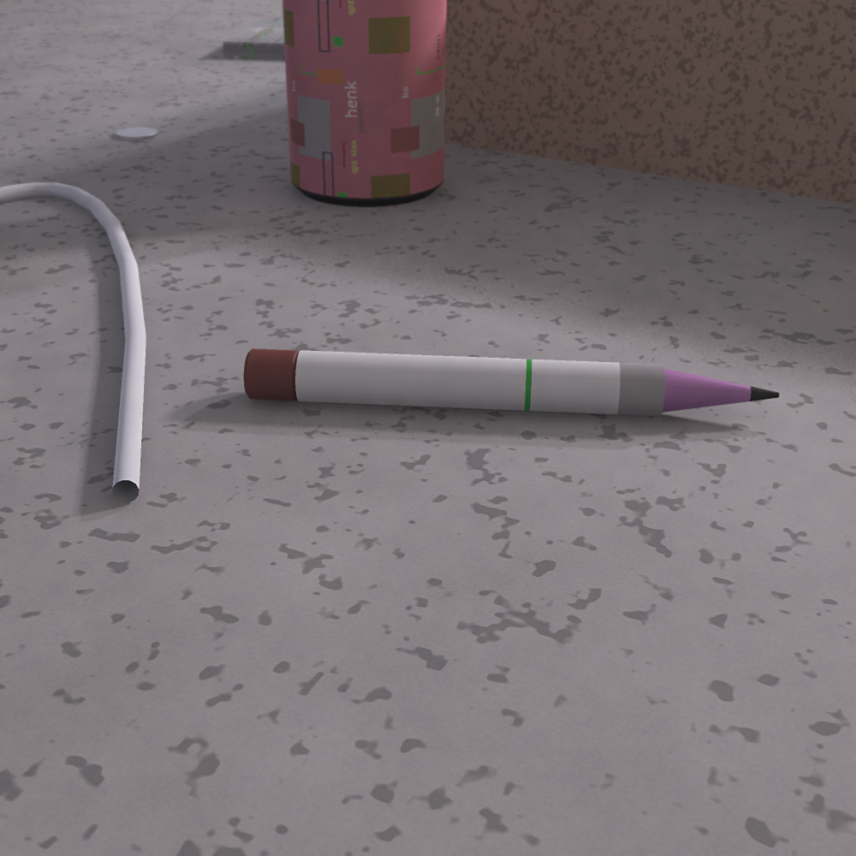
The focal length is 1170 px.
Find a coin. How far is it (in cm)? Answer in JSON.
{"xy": [136, 133], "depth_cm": 58.6}
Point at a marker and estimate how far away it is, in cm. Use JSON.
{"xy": [484, 383], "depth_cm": 30.6}
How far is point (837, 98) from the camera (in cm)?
47.9
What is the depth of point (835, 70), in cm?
47.5
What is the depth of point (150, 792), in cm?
18.9
